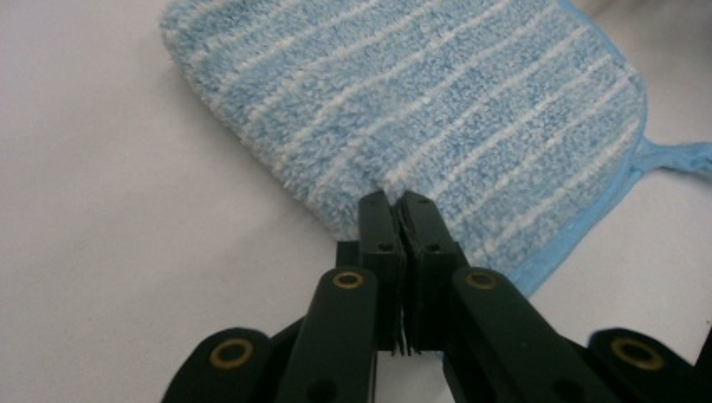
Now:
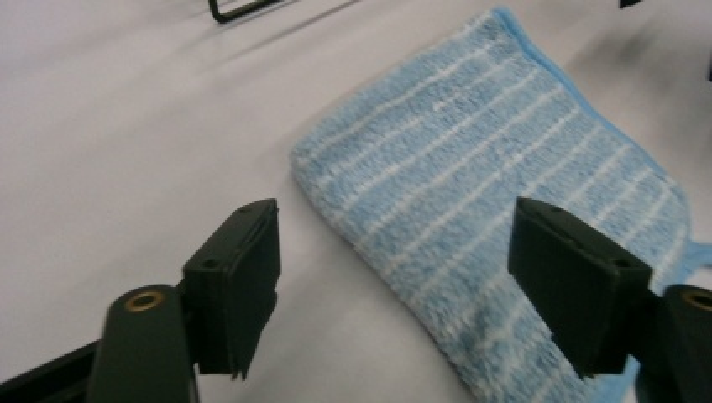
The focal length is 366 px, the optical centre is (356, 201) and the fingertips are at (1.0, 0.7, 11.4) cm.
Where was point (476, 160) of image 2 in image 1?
[394, 37]
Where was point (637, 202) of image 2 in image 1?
[584, 91]
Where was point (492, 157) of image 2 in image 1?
[415, 34]
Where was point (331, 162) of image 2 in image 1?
[207, 35]
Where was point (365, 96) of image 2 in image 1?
out of view
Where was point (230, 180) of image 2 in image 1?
[99, 66]
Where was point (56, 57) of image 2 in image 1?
out of view
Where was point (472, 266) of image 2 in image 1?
[371, 152]
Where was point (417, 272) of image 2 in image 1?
[310, 164]
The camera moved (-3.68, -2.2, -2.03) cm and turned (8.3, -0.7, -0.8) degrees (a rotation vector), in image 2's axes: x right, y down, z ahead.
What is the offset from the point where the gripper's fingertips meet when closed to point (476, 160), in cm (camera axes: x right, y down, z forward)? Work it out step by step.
Match in image 1: (394, 37)
Lens distortion: small
Corrected for the turn = (394, 37) rotated by (-8.3, 0.7, 0.8) degrees = (398, 98)
Disparity in x = 398 - 476 = -78 px
Pixels from centre = 398 - 356 = 42 px
Depth = (focal length * move right - pixels from centre * move ahead) / disparity = (366 * (-3.68) - 42 * (-2.03)) / (-78) = (-1346.88 - (-85.26)) / (-78) = -1261.62 / (-78) = 16.2 cm
Right of the camera = (x - centre x) * depth / focal length = (476 - 356) * 16.2 / 366 = 5.3 cm
Down from the camera = (y - centre y) * depth / focal length = (160 - 201) * 16.2 / 366 = -1.8 cm
Offset = (right, down, depth) - fingertips = (5.3, -1.8, 16.2) - (1.0, 0.7, 11.4) = (4.3, -2.5, 4.8) cm
Would the fingertips close on that exact spot? no
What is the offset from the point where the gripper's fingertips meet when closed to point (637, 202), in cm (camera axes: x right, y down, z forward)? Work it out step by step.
Match in image 1: (584, 91)
Lens distortion: small
Corrected for the turn = (584, 91) rotated by (-8.3, 0.7, 0.8) degrees = (584, 149)
Disparity in x = 584 - 637 = -53 px
Pixels from centre = 584 - 356 = 228 px
Depth = (focal length * move right - pixels from centre * move ahead) / disparity = (366 * (-3.68) - 228 * (-2.03)) / (-53) = (-1346.88 - (-462.84)) / (-53) = -884.04 / (-53) = 16.7 cm
Right of the camera: about 13.0 cm
Down from the camera: about 0.0 cm
Offset = (right, down, depth) - fingertips = (13.0, 0.0, 16.7) - (1.0, 0.7, 11.4) = (12.0, -0.7, 5.3) cm
Would the fingertips close on that exact spot? no
